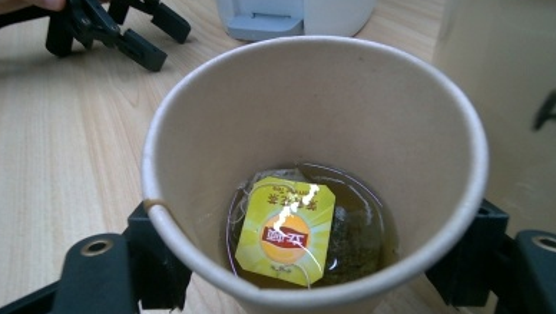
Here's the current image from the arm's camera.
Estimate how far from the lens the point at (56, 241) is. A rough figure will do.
0.17m
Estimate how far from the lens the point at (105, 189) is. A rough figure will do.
0.19m
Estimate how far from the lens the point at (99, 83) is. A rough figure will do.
0.29m
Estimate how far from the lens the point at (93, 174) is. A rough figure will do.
0.20m
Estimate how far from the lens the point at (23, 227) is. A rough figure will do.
0.18m
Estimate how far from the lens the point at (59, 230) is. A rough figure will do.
0.17m
